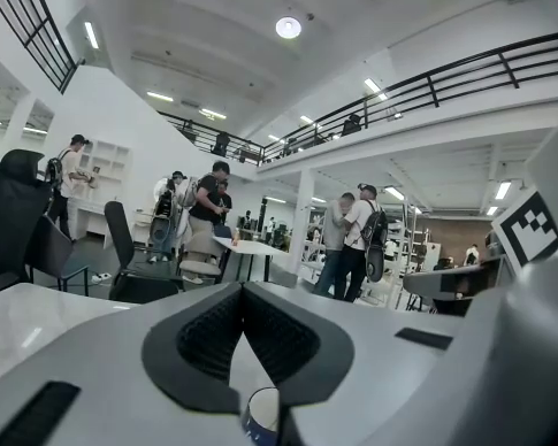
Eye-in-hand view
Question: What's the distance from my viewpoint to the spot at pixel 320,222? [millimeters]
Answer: Somewhere near 3437 mm.

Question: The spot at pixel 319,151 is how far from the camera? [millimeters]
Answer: About 3251 mm.

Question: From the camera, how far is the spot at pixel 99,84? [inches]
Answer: 62 in, roughly.

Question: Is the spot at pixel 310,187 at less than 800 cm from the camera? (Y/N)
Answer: Y

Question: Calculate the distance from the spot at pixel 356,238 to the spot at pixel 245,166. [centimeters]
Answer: About 415 cm, straight-line.

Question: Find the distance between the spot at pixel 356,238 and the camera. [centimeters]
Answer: The spot at pixel 356,238 sits about 213 cm away.

